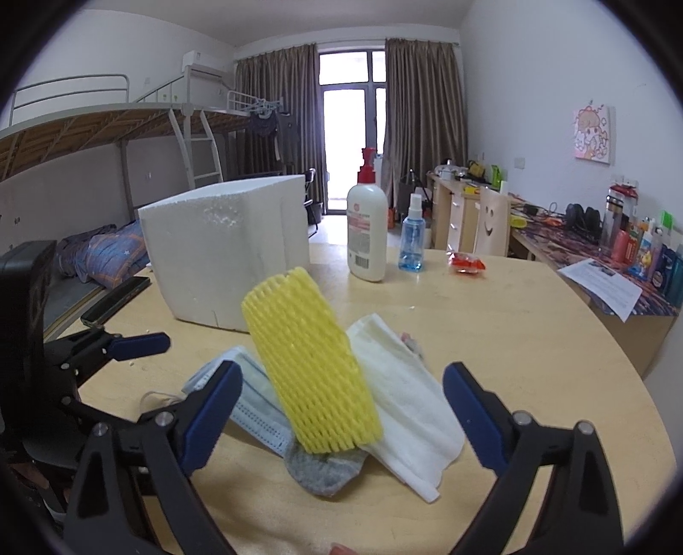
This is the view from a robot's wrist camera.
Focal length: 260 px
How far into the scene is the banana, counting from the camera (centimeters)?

I can't answer that: there isn't a banana in the photo.

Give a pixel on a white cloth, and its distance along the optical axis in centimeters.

(x=406, y=397), 16.0 cm

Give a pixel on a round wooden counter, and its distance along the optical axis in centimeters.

(x=534, y=342), 25.6 cm

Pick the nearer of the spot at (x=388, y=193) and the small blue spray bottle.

the small blue spray bottle

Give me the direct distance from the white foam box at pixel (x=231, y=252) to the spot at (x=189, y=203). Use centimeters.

6.9 cm

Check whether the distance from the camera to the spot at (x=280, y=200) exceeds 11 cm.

yes

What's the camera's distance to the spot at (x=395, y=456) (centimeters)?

14.4 cm

